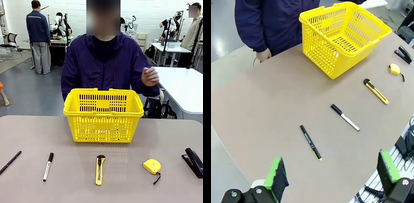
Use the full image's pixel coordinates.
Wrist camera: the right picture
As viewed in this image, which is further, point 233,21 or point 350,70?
point 233,21

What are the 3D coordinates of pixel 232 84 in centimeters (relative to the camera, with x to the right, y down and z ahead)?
(-29.8, -6.4, 58.7)

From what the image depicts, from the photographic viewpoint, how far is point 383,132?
613 mm

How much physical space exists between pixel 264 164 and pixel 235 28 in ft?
7.013

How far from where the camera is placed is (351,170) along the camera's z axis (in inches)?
20.32

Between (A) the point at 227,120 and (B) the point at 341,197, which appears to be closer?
(B) the point at 341,197

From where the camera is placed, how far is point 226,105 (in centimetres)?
54.3

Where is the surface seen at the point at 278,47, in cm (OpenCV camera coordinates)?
(-17.0, -26.8, 79.8)

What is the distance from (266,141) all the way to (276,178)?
42.1cm

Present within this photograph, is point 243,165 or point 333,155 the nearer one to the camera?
point 243,165

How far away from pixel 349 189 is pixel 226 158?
113.5 centimetres

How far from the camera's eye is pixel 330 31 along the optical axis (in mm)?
768

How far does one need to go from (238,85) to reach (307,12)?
37.3 cm

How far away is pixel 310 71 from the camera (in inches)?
27.01

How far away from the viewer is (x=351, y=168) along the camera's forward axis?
519 mm

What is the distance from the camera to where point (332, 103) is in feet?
2.070

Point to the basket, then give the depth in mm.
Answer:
[343,35], 840 mm

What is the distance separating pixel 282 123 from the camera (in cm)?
55.4
